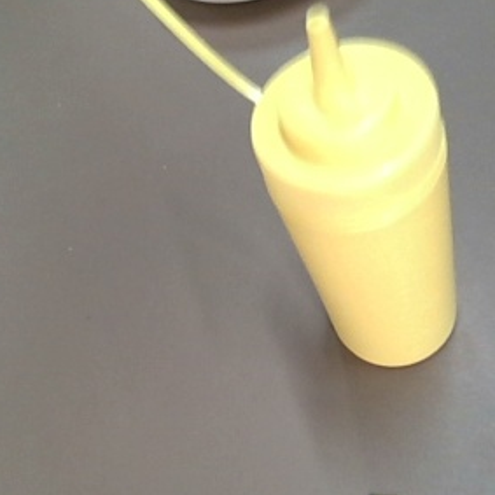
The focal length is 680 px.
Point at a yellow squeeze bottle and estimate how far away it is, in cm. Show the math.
Pixel: (345, 125)
Edge pixels: (273, 202), (446, 169)
Size in pixels = √((446 − 273)² + (202 − 169)²) = 176 px
True size ≈ 5.7 cm
Distance from the camera = focal length × true size ÷ size in pixels = 680 × 5.7 ÷ 176 = 22.0 cm
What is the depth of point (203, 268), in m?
0.40
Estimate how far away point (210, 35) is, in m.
0.49
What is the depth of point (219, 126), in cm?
44.8
